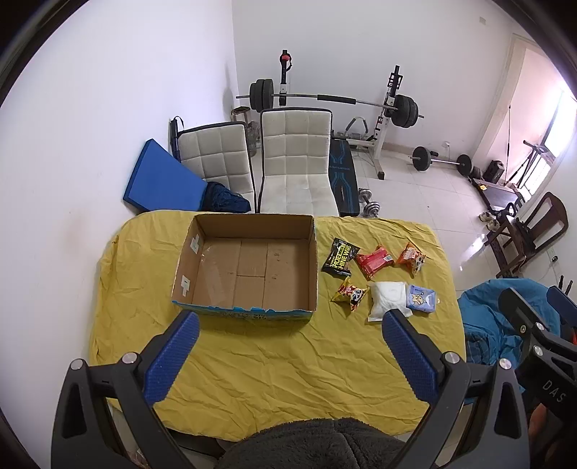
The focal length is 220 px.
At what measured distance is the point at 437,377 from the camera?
0.197 feet

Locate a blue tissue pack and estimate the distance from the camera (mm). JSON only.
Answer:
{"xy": [420, 299], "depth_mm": 540}

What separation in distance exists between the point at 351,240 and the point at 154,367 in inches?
25.93

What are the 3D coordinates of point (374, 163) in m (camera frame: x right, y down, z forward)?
(0.893, -0.884, 2.140)

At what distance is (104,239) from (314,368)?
802 millimetres

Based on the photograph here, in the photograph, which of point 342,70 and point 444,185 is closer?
point 342,70

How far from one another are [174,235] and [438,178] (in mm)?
2697

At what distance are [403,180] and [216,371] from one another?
2308 millimetres

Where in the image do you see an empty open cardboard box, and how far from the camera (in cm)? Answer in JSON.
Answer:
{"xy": [248, 266], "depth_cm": 61.6}

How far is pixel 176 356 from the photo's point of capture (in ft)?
0.285

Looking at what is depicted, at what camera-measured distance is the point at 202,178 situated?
3.756 feet

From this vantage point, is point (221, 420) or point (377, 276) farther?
point (377, 276)

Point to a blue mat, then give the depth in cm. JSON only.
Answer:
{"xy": [162, 176], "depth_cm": 82.3}

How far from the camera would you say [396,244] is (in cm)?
66.7

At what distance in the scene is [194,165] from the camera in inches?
42.43

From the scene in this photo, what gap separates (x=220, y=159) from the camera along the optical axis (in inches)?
42.69

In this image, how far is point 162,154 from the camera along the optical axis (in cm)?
80.5

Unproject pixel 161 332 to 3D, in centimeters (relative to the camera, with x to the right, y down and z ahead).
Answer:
(-35.4, 23.7, 49.3)

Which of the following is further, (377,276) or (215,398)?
(377,276)

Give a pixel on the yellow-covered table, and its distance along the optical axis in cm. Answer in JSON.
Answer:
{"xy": [288, 360], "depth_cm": 48.1}

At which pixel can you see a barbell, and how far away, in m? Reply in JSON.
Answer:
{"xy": [337, 99], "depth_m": 1.616}

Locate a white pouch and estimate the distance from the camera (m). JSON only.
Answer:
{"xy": [388, 299], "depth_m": 0.527}

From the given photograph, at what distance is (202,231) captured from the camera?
63.4 cm
